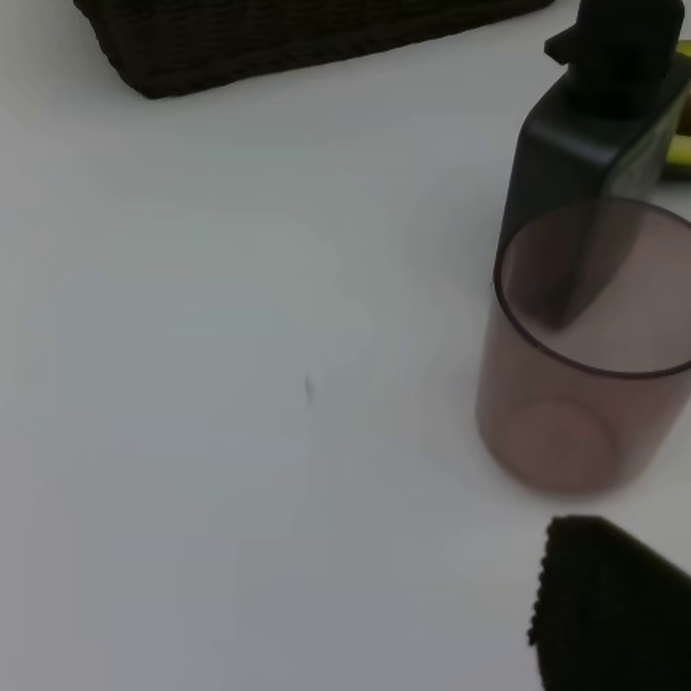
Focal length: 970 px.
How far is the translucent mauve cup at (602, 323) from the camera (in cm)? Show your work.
True size ≈ 10.6 cm
Edges: (580, 491), (620, 199)
Apparent size = √((620 − 580)² + (491 − 199)²) = 295 px
Depth = focal length × true size ÷ apparent size = 970 × 10.6 ÷ 295 = 34.9 cm
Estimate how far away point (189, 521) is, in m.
0.37
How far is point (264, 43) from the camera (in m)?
0.49
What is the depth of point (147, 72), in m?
0.49
